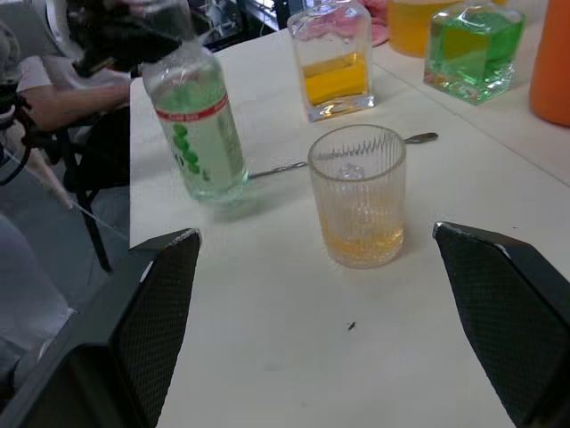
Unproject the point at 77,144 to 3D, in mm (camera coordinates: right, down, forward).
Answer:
(-617, -201, 1043)

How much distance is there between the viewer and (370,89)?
0.441 metres

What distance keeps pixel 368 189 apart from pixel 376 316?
0.308ft

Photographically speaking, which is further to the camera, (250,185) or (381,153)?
(250,185)

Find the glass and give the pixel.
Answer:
(359, 194)

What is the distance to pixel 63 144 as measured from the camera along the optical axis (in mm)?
1018

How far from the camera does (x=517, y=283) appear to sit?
67mm

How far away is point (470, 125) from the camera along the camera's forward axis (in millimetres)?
391

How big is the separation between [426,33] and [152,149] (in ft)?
1.362

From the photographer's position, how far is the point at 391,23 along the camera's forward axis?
52.8 centimetres

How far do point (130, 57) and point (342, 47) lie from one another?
24.5cm

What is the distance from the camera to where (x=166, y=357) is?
7.5 centimetres

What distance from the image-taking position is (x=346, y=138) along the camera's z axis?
0.893ft

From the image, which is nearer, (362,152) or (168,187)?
(362,152)

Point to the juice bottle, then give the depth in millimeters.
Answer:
[198,126], 280 millimeters

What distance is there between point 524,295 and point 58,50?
317mm

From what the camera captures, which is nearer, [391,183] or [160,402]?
[160,402]

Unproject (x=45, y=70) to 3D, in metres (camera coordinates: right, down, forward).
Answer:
(-0.606, -0.360, 0.884)

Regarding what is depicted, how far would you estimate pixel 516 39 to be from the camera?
0.384 m
